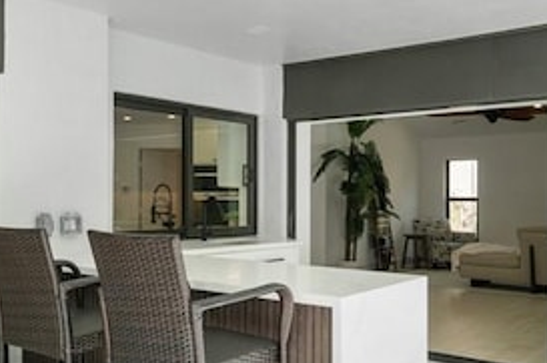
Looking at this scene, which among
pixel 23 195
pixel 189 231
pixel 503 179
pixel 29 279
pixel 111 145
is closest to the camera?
pixel 29 279

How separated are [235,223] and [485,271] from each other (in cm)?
423

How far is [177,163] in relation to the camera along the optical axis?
5.17 metres

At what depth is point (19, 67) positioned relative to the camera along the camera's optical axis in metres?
3.63

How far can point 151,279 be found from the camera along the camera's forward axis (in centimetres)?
203

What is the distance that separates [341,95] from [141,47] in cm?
168

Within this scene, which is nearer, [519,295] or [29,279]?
[29,279]

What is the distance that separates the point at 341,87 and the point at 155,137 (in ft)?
5.16

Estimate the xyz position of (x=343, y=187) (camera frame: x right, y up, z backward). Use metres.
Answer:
(0.91, -0.09, -8.84)

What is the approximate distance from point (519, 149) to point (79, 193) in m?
8.25

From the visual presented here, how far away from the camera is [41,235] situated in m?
2.35

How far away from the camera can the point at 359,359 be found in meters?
2.37

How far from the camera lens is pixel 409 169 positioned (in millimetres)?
11153

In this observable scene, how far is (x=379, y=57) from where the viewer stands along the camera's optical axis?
5202mm

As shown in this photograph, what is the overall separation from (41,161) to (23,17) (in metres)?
0.84

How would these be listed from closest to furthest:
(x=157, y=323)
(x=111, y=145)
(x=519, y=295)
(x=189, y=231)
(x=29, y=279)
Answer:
(x=157, y=323) < (x=29, y=279) < (x=111, y=145) < (x=189, y=231) < (x=519, y=295)

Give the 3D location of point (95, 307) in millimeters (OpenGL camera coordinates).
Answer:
(-843, -595, -2959)

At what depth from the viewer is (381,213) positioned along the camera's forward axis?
936 centimetres

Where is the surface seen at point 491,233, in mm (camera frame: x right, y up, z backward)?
(3425, -841, -10710)

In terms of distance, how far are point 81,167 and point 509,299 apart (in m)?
5.55

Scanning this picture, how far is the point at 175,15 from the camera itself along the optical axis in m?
4.17

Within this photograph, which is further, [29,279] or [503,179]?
[503,179]

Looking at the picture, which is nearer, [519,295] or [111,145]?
[111,145]
